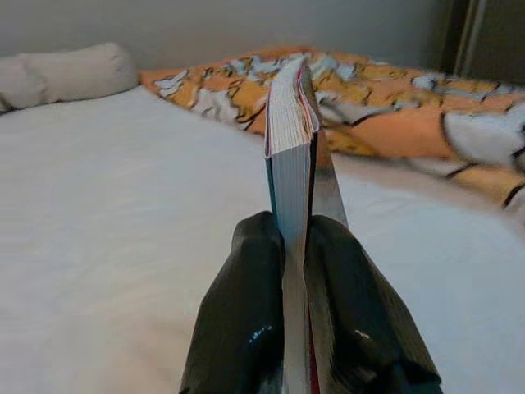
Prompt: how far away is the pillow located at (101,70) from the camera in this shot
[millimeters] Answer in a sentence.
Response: The depth of the pillow located at (101,70) is 929 millimeters.

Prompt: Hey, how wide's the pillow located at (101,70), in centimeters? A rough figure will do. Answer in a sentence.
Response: Edge to edge, the pillow located at (101,70) spans 13 centimeters.

